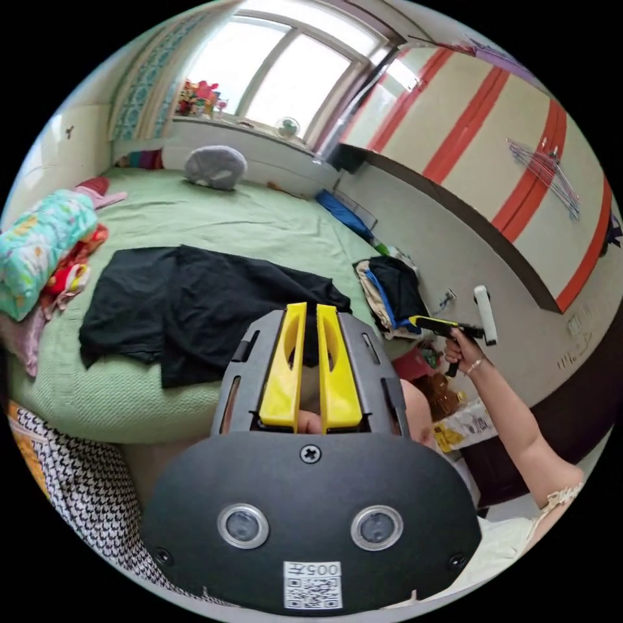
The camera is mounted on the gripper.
Prompt: In the actual world, the surface at (317, 187) is how far from the surface at (230, 268)? Tell me briefly.
Response: 1.816 m or so.

Prompt: Report the depth value at the surface at (202, 350). Tell me briefly.
Response: The depth is 0.376 m.

Prompt: Estimate the camera's range to the surface at (230, 268). Tell me briefly.
Response: 0.565 m.

Prompt: is the camera less than 3 m away from the surface at (317, 187)
Answer yes or no.
Response: Yes.

Prompt: Could you check if the surface at (446, 429) is closer to the camera than 2 m? Answer yes or no.
Response: Yes.

Prompt: In this image, which is closer: the surface at (274, 255) or the surface at (196, 362)? Tell me briefly.
Response: The surface at (196, 362) is nearer.

Prompt: Range to the surface at (201, 429)? Tell me briefly.
Response: Close to 0.332 m.

Prompt: distance the surface at (202, 350) and the surface at (196, 362)
Tell me briefly.
Response: Best guess: 0.032 m.

